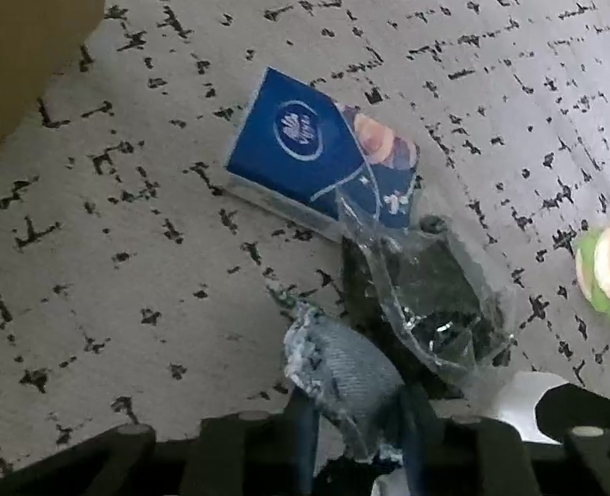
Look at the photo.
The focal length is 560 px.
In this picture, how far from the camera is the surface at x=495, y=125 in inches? 10.4
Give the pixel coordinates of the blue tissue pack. x=319, y=153
